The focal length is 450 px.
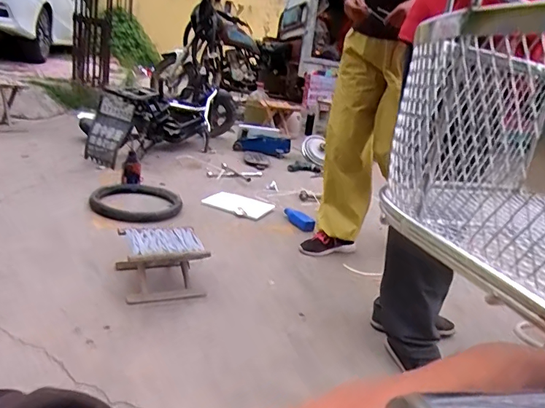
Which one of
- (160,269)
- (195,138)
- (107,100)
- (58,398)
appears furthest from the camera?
(195,138)

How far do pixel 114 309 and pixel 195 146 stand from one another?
177.3 centimetres

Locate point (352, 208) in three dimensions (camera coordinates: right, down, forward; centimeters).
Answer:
(31.1, 1.8, 174.8)

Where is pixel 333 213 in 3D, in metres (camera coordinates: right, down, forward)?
(0.238, 0.036, 1.772)

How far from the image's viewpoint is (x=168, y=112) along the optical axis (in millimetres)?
2573

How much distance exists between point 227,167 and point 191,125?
460 mm

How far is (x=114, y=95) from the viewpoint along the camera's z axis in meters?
2.306

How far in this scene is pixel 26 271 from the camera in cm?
129.1

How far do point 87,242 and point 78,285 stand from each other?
0.326 metres

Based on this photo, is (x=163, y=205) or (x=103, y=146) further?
(x=103, y=146)

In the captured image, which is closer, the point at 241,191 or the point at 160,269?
the point at 160,269

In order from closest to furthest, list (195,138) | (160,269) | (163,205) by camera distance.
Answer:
(160,269) < (163,205) < (195,138)

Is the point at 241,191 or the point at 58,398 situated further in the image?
the point at 241,191

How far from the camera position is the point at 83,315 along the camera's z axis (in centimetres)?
118.4

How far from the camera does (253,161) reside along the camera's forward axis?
109.31 inches

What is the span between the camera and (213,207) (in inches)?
79.16

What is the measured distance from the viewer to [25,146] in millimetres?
2369

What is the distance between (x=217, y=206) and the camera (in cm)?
202.0

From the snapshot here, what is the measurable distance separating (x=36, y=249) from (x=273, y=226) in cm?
88.6

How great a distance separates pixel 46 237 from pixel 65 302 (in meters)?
0.438

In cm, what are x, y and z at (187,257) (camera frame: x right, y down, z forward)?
(-25.2, 15.8, 133.2)

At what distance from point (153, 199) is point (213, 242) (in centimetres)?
48.6

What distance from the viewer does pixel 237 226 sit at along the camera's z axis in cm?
184.1
